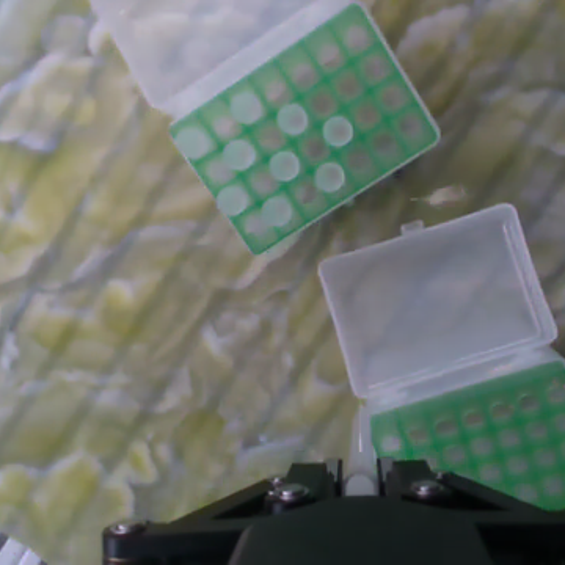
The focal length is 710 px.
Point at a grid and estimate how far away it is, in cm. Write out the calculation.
Location: (316, 126)
Edge pixels: (213, 195), (401, 69)
Span in the image = √((401 - 213)² + (195 - 69)²) = 226 px
Actual span ≈ 11.9 cm
Distance = focal length × actual span / span in the image = 710 × 11.9 / 226 = 37.4 cm
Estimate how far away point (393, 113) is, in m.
0.375
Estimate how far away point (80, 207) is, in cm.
51.6
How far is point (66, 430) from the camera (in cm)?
55.1
